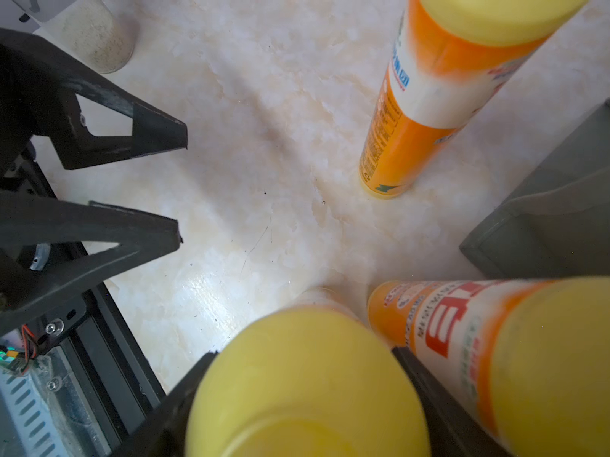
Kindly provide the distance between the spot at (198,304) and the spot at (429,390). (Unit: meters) ~0.240 m.
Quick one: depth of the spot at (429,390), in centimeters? ~7.2 cm.
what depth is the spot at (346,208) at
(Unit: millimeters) ~264 mm.
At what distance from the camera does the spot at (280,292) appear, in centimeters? ~25.7 cm.
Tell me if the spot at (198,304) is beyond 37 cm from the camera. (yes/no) No.
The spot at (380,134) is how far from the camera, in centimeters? ~16.1 cm.
